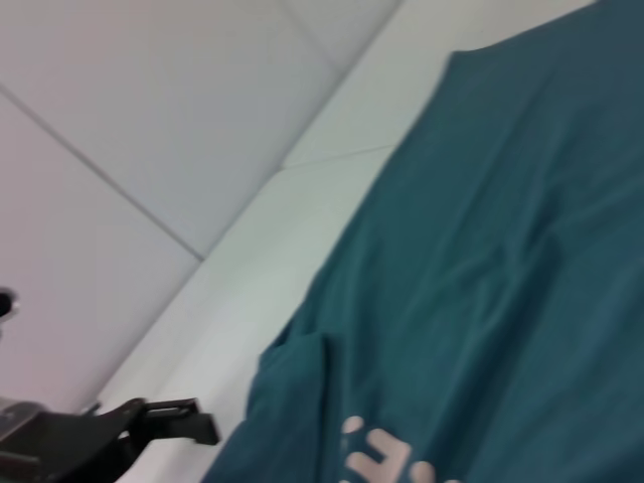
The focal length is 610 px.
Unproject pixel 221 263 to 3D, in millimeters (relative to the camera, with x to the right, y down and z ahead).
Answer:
(-147, 26, 846)

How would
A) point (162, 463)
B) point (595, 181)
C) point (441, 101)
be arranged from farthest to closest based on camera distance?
point (441, 101)
point (162, 463)
point (595, 181)

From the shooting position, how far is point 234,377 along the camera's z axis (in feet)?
1.952

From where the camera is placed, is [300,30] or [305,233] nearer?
[305,233]

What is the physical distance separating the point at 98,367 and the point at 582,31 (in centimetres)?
72.0

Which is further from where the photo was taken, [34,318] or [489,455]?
[34,318]

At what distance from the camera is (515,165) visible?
49.1cm

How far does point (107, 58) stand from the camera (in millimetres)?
828

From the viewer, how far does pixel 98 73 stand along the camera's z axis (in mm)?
823

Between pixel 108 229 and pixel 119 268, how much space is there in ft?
0.182

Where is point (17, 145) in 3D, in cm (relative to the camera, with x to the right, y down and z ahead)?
(-39.2, -12.5, 77.9)

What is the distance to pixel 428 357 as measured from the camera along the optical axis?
0.409 metres

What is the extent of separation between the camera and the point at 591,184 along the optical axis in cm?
41.5

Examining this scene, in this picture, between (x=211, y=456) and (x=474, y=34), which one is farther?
(x=474, y=34)

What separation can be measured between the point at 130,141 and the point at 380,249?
0.466 m

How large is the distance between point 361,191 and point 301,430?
305mm

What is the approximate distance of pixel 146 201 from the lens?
34.15 inches

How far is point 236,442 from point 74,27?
0.598 m

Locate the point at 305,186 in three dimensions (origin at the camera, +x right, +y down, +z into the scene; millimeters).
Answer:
(-30, -77, 811)

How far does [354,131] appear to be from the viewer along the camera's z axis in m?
0.816

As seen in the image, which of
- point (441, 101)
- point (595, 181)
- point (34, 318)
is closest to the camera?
point (595, 181)

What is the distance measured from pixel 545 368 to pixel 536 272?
2.88 inches

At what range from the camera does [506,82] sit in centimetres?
59.9
